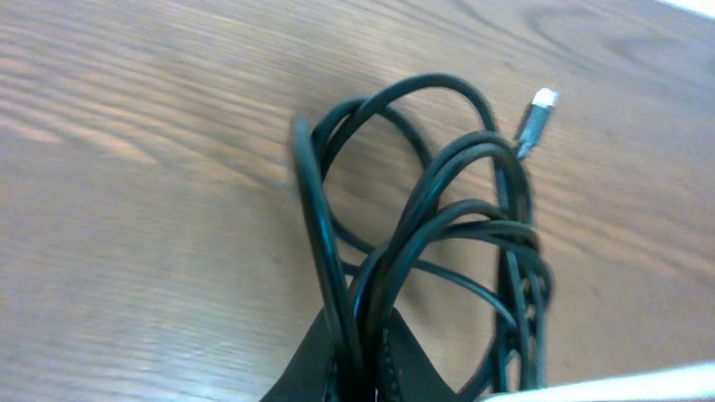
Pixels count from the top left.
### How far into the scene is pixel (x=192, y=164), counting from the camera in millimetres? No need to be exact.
approx. 255 millimeters

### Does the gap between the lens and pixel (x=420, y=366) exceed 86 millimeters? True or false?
false

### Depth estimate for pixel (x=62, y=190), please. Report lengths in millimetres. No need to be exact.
approx. 232 millimeters

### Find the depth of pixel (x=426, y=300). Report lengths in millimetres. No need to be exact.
approx. 260 millimeters

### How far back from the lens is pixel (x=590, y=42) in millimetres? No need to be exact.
approx. 386 millimeters

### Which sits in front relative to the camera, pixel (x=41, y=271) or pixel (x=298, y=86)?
pixel (x=41, y=271)

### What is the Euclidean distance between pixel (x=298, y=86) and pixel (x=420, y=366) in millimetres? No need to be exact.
approx. 265 millimeters

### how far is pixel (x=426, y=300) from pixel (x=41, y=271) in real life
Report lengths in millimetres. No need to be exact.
approx. 244 millimeters

